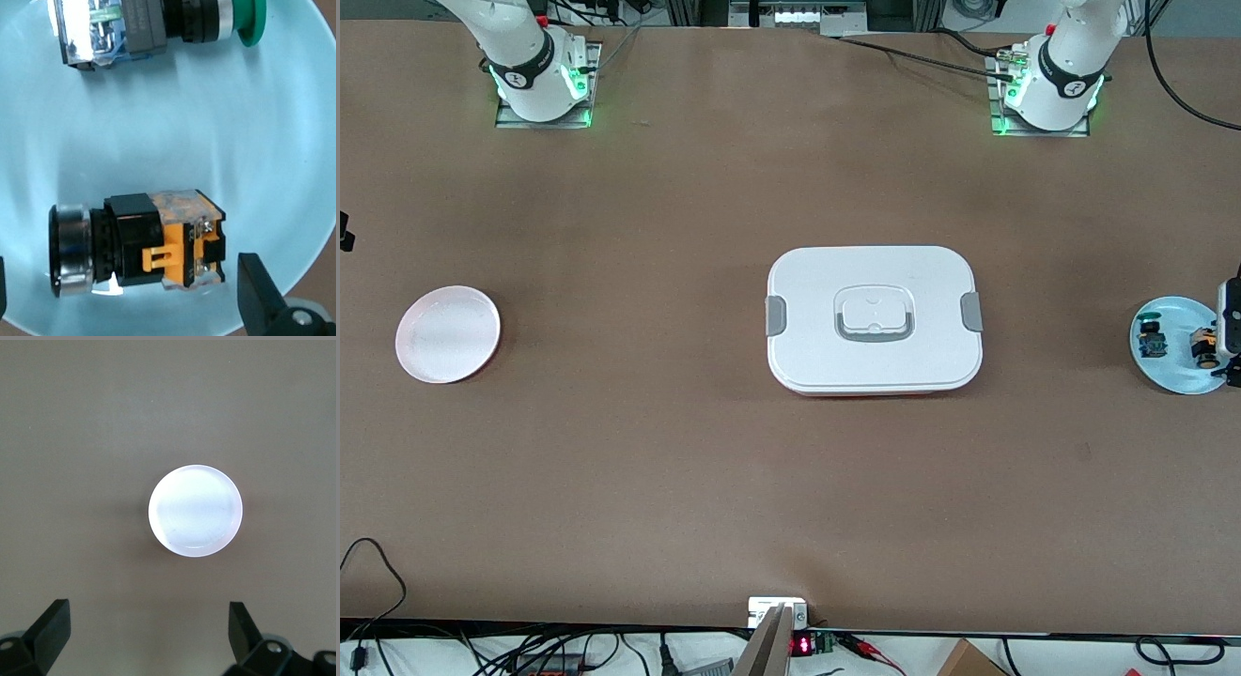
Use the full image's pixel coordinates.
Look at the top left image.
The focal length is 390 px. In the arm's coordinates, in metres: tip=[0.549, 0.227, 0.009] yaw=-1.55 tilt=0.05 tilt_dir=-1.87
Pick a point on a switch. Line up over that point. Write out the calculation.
Switch: at (136, 246)
Going straight down, the gripper lands at: (123, 262)
Error right in the image ~ 0.005 m
Error up in the image ~ 0.015 m
Image right, in the arm's axes = (cos(yaw), sin(yaw)) = (cos(-1.55), sin(-1.55)) = (0.021, -1.000)
Image up, in the arm's axes = (-sin(yaw), cos(yaw)) = (1.000, 0.021)
Move = error right * image right + error up * image up = 0.005 * (0.021, -1.000) + 0.015 * (1.000, 0.021) = (0.015, -0.005) m
Goal = tip + move = (0.549, 0.227) + (0.015, -0.005) = (0.564, 0.222) m
Distance to move = sqrt(0.015**2 + (-0.005)**2) = 0.016 m
Lined up already (within 0.02 m)? 0.016 < 0.02, so yes
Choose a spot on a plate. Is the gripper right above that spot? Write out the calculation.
Plate: at (24, 150)
Going straight down, the gripper lands at: (123, 262)
Error right in the image ~ -0.043 m
Error up in the image ~ 0.046 m
Image right, in the arm's axes = (cos(yaw), sin(yaw)) = (cos(-1.55), sin(-1.55)) = (0.021, -1.000)
Image up, in the arm's axes = (-sin(yaw), cos(yaw)) = (1.000, 0.021)
Move = error right * image right + error up * image up = -0.043 * (0.021, -1.000) + 0.046 * (1.000, 0.021) = (0.045, 0.044) m
Goal = tip + move = (0.549, 0.227) + (0.045, 0.044) = (0.594, 0.271) m
Distance to move = sqrt(0.045**2 + 0.044**2) = 0.063 m
Lined up (within 0.02 m)? 0.063 >= 0.02, so no
